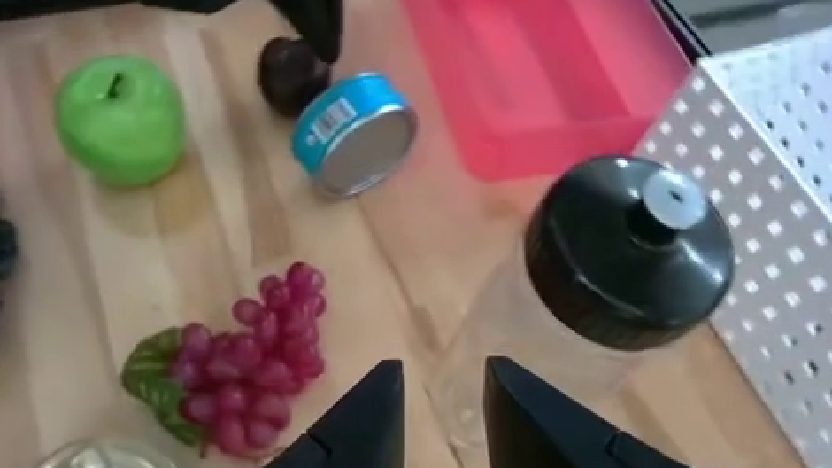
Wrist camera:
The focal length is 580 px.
In this photo, the way the black lid located at <629, 249> must go, left or right, to reach the small blue-labelled tin located at <354, 135> is left.
The vertical direction in the picture that takes the black lid located at <629, 249> to the small blue-labelled tin located at <354, 135> is up.
Along the camera's depth axis, the black lid located at <629, 249> relative to the small blue-labelled tin located at <354, 135> is closer.
